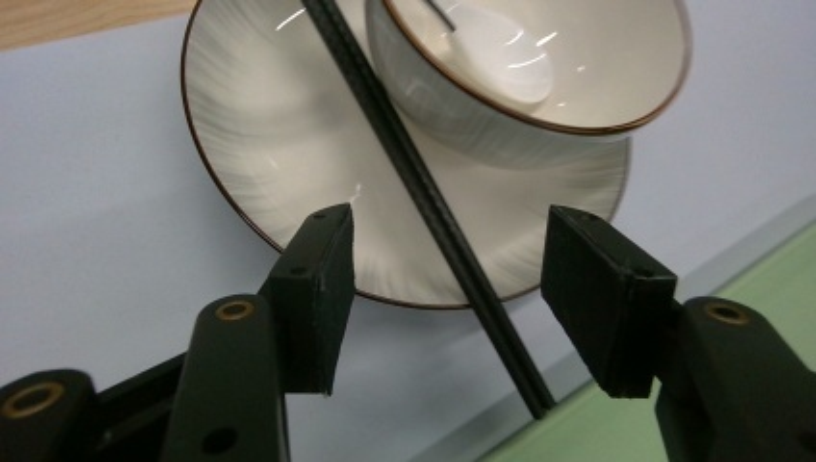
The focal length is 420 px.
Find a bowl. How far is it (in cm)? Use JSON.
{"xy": [612, 45], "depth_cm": 16.6}
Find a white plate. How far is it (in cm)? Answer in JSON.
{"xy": [293, 156], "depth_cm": 16.7}
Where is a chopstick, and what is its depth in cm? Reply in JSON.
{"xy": [491, 322], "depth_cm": 13.7}
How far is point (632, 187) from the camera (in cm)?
21.5
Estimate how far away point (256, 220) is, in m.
0.14
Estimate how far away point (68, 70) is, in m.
0.17
